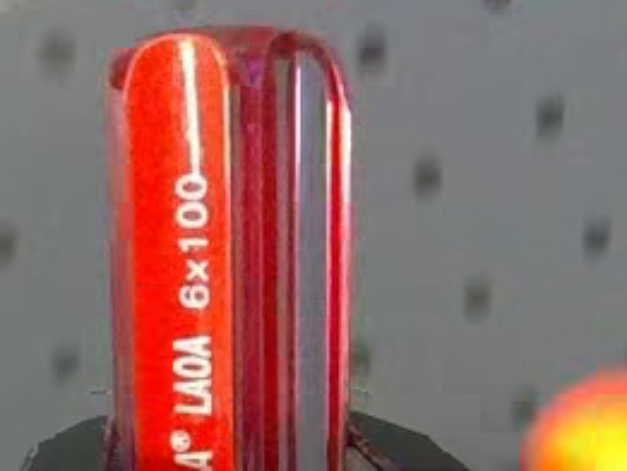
Question: depth check: the surface at 548,111 beyond the red screwdriver near 231,428?
[A] No
[B] Yes
Answer: [B] Yes

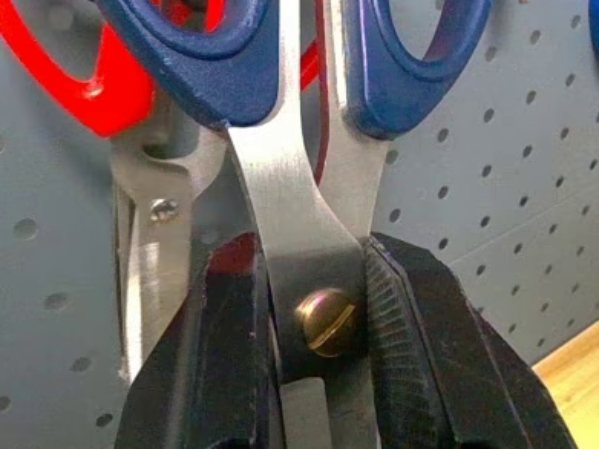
Question: depth check: the surface at 538,354 beyond the surface at 31,49?
[A] Yes
[B] No
Answer: [A] Yes

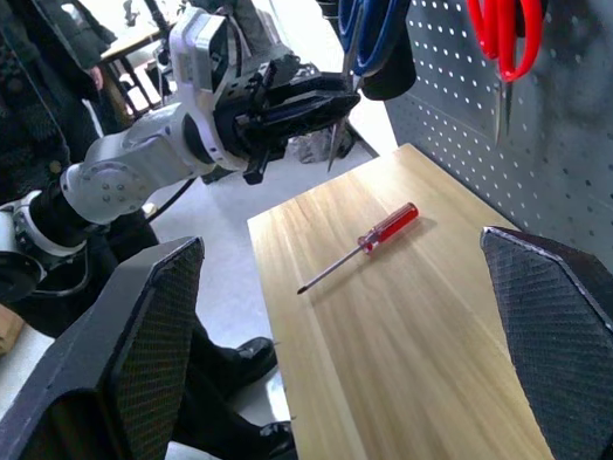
Question: depth check: the surface at 600,69 beyond the small red-handled screwdriver near 362,245?
[A] No
[B] Yes
Answer: [A] No

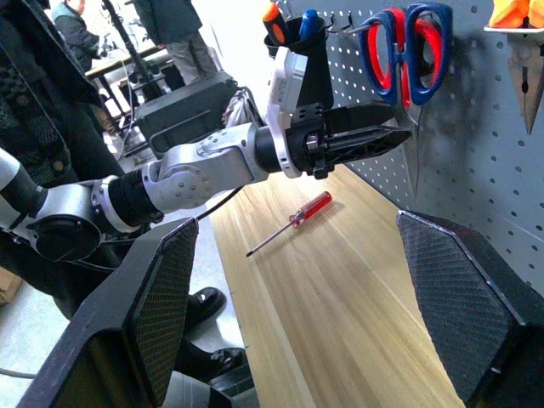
Question: depth check: the surface at 312,155 beyond the red-handled screwdriver near 293,220?
[A] Yes
[B] No
Answer: [B] No

